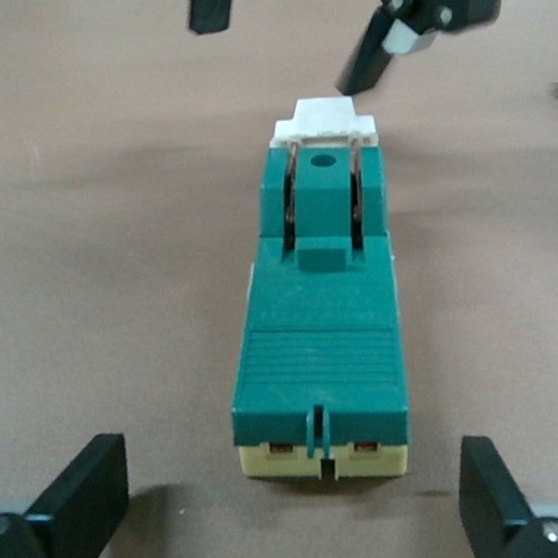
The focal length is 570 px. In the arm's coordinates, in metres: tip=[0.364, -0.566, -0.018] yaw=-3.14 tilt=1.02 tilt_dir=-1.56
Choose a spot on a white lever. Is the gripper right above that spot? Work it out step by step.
White lever: pixel (327, 121)
Spot straight below the gripper: (292, 469)
Offset right in the image ≈ 0.012 m
Offset up in the image ≈ 0.106 m
Image right, in the arm's axes = (cos(yaw), sin(yaw)) = (cos(-3.14), sin(-3.14)) = (-1.000, -0.002)
Image up, in the arm's axes = (-sin(yaw), cos(yaw)) = (0.002, -1.000)
Move = offset right * image right + offset up * image up = 0.012 * (-1.000, -0.002) + 0.106 * (0.002, -1.000) = (-0.012, -0.106) m
Goal = tip + move = (0.364, -0.566) + (-0.012, -0.106) = (0.352, -0.672) m
Distance to move = sqrt((-0.012)^2 + (-0.106)^2) = 0.107 m
Lined up (within 0.02 m)? 0.107 >= 0.02, so no
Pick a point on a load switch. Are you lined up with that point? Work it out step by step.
Load switch: pixel (324, 305)
Spot straight below the gripper: (292, 469)
Offset right in the image ≈ 0.011 m
Offset up in the image ≈ 0.024 m
Image right, in the arm's axes = (cos(yaw), sin(yaw)) = (cos(-3.14), sin(-3.14)) = (-1.000, -0.002)
Image up, in the arm's axes = (-sin(yaw), cos(yaw)) = (0.002, -1.000)
Move = offset right * image right + offset up * image up = 0.011 * (-1.000, -0.002) + 0.024 * (0.002, -1.000) = (-0.011, -0.024) m
Goal = tip + move = (0.364, -0.566) + (-0.011, -0.024) = (0.353, -0.590) m
Distance to move = sqrt((-0.011)^2 + (-0.024)^2) = 0.026 m
Lined up (within 0.02 m)? 0.026 >= 0.02, so no
